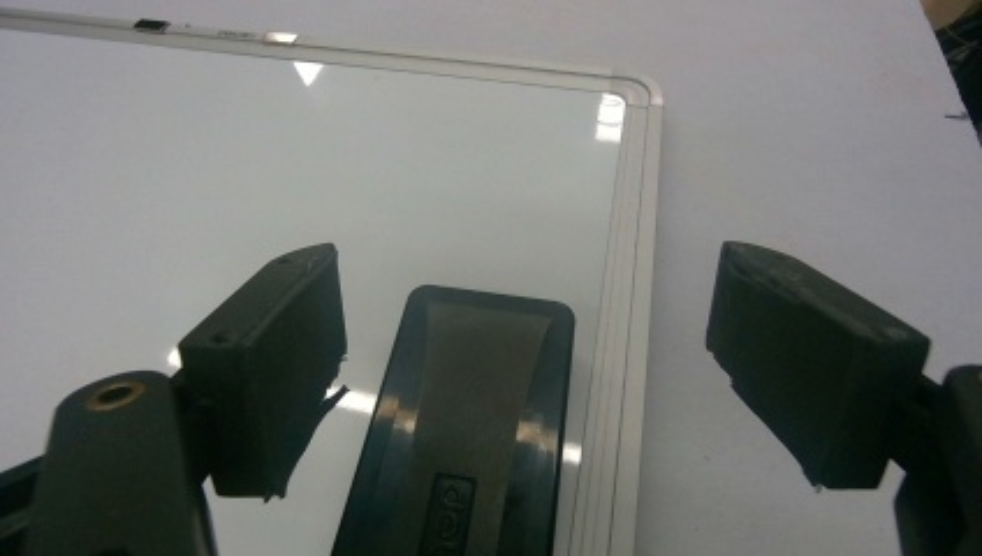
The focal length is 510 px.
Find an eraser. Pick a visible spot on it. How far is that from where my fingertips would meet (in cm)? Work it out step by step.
Where the fingertips would meet: pixel (530, 307), depth ~ 11.2 cm
Eraser: pixel (471, 418), depth ~ 13.0 cm
Ahead = object depth - fingertip depth = 13.0 - 11.2 = 1.8 cm
Right of the fingertips ~ -1.4 cm
Down from the fingertips ~ 3.0 cm
Total distance = sqrt(ahead**2 + right**2 + down**2) = sqrt(1.8**2 + (-1.4)**2 + 3.0**2) = 3.8 cm
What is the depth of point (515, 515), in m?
0.12
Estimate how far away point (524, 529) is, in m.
0.12
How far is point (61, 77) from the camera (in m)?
0.27
